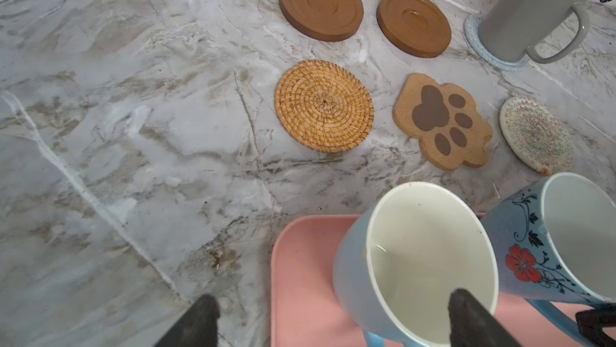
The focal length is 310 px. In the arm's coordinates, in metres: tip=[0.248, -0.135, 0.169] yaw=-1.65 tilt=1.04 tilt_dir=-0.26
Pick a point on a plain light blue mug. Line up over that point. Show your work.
Plain light blue mug: pixel (350, 276)
Where the gripper would land: (268, 321)
Gap right in the picture ≈ 0.037 m
Gap up in the picture ≈ 0.021 m
Picture right, in the arm's axes = (cos(yaw), sin(yaw)) = (cos(-1.65), sin(-1.65)) = (-0.079, -0.997)
Picture up, in the arm's axes = (-sin(yaw), cos(yaw)) = (0.997, -0.079)
Move = gap right × picture right + gap up × picture up = 0.037 × (-0.079, -0.997) + 0.021 × (0.997, -0.079) = (0.018, -0.039) m
New position = tip + move = (0.248, -0.135) + (0.018, -0.039) = (0.266, -0.174) m
Length of the move = √(0.018² + (-0.039)²) = 0.043 m
Lined up before the move (within 0.02 m)? 0.043 ≥ 0.02, so no
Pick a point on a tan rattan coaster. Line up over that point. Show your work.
Tan rattan coaster: pixel (324, 105)
Where the gripper would land: (268, 321)
Gap right in the picture ≈ 0.038 m
Gap up in the picture ≈ 0.183 m
Picture right, in the arm's axes = (cos(yaw), sin(yaw)) = (cos(-1.65), sin(-1.65)) = (-0.079, -0.997)
Picture up, in the arm's axes = (-sin(yaw), cos(yaw)) = (0.997, -0.079)
Move = gap right × picture right + gap up × picture up = 0.038 × (-0.079, -0.997) + 0.183 × (0.997, -0.079) = (0.179, -0.052) m
New position = tip + move = (0.248, -0.135) + (0.179, -0.052) = (0.427, -0.187) m
Length of the move = √(0.179² + (-0.052)²) = 0.186 m
Lined up before the move (within 0.02 m)? 0.186 ≥ 0.02, so no
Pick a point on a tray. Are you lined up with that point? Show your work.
Tray: pixel (307, 324)
Where the gripper would land: (268, 321)
Gap right in the picture ≈ 0.030 m
Gap up in the picture ≈ -0.001 m
Picture right, in the arm's axes = (cos(yaw), sin(yaw)) = (cos(-1.65), sin(-1.65)) = (-0.079, -0.997)
Picture up, in the arm's axes = (-sin(yaw), cos(yaw)) = (0.997, -0.079)
Move = gap right × picture right + gap up × picture up = 0.030 × (-0.079, -0.997) + (-0.001) × (0.997, -0.079) = (-0.003, -0.030) m
New position = tip + move = (0.248, -0.135) + (-0.003, -0.030) = (0.245, -0.165) m
Length of the move = √((-0.003)² + (-0.030)²) = 0.030 m
Lined up (within 0.02 m)? 0.030 ≥ 0.02, so no
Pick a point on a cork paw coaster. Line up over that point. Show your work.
Cork paw coaster: pixel (442, 119)
Where the gripper would land: (268, 321)
Gap right in the picture ≈ 0.178 m
Gap up in the picture ≈ 0.191 m
Picture right, in the arm's axes = (cos(yaw), sin(yaw)) = (cos(-1.65), sin(-1.65)) = (-0.079, -0.997)
Picture up, in the arm's axes = (-sin(yaw), cos(yaw)) = (0.997, -0.079)
Move = gap right × picture right + gap up × picture up = 0.178 × (-0.079, -0.997) + 0.191 × (0.997, -0.079) = (0.176, -0.193) m
New position = tip + move = (0.248, -0.135) + (0.176, -0.193) = (0.424, -0.328) m
Length of the move = √(0.176² + (-0.193)²) = 0.261 m
Lined up before the move (within 0.02 m)? 0.261 ≥ 0.02, so no
